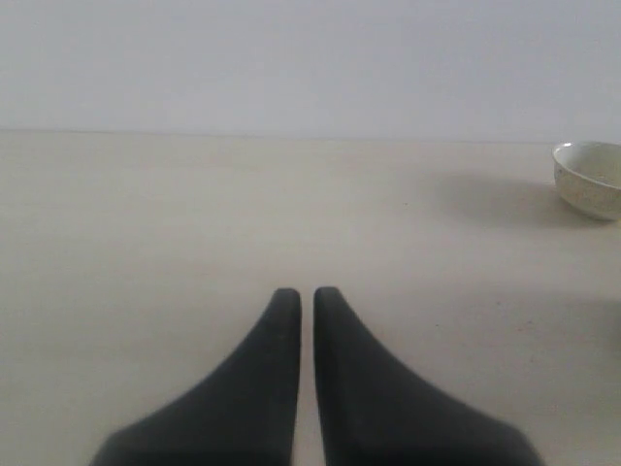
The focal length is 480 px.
Compare the depth of the surface at (397, 277) and the surface at (143, 196); which is closer to the camera?
the surface at (397, 277)
From this vantage point, how far off is the surface at (289, 256) in centimetres?
45.4 cm
how about the surface at (442, 286), is it farther than 20 cm from the camera
Return a boolean.
true
Distance from camera: which is greater, the surface at (58, 268) or the surface at (517, 386)?
the surface at (58, 268)
Say the depth of the surface at (58, 99). Report lengths in centimetres.
65.9 cm
Please compute the straight-line distance between the surface at (397, 277) and the surface at (58, 99). Report lengths in centimetres.
52.4 cm
